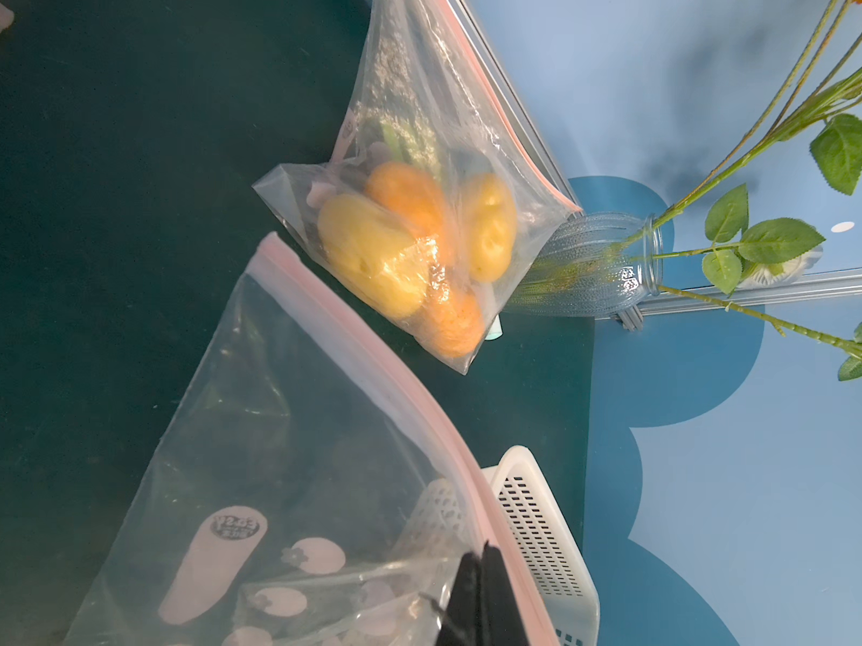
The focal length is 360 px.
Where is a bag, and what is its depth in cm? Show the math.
Location: (428, 213)
Endpoints: (349, 288), (490, 86)
Size in the image = √((490 − 349)² + (288 − 86)²) = 246 px
Physical size ≈ 17.9 cm
Depth = focal length × physical size / size in the image = 360 × 17.9 / 246 = 26.2 cm
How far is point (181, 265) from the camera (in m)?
0.20
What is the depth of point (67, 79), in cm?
16.3
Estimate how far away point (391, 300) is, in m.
0.25
